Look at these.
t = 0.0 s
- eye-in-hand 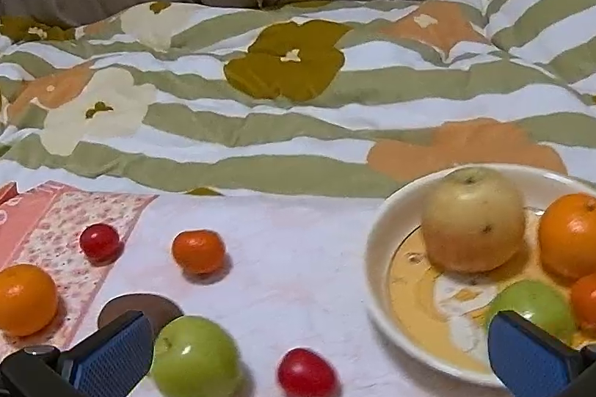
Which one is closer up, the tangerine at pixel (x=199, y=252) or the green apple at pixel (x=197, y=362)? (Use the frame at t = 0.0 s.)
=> green apple
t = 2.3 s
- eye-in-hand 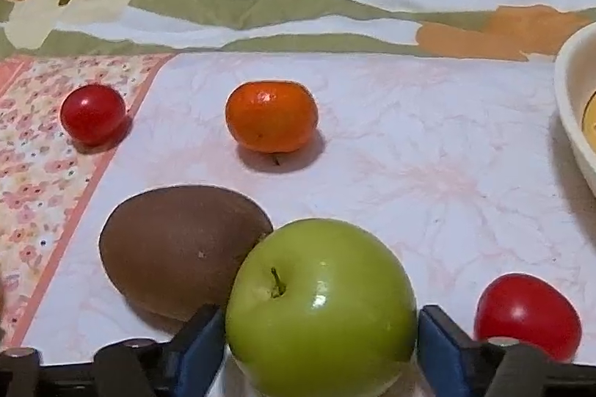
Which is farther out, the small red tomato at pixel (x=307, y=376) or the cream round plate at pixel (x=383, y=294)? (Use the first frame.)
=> cream round plate
